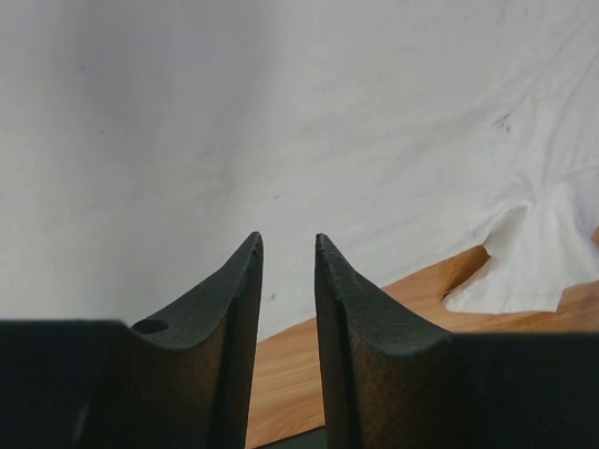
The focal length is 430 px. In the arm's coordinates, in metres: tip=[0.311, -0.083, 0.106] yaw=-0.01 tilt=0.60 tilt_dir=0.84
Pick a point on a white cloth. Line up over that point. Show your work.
White cloth: pixel (408, 89)
Going straight down, the gripper lands at: (214, 155)
Error right in the image: about 0.122 m
Error up in the image: about 0.025 m
Image right, in the arm's axes = (cos(yaw), sin(yaw)) = (cos(-0.01), sin(-0.01)) = (1.000, -0.010)
Image up, in the arm's axes = (-sin(yaw), cos(yaw)) = (0.010, 1.000)
Move = error right * image right + error up * image up = 0.122 * (1.000, -0.010) + 0.025 * (0.010, 1.000) = (0.122, 0.024) m
Goal = tip + move = (0.311, -0.083) + (0.122, 0.024) = (0.433, -0.059) m
Length of the move = sqrt(0.122^2 + 0.024^2) = 0.124 m
Lined up to begin with (within 0.02 m)? 0.124 >= 0.02, so no
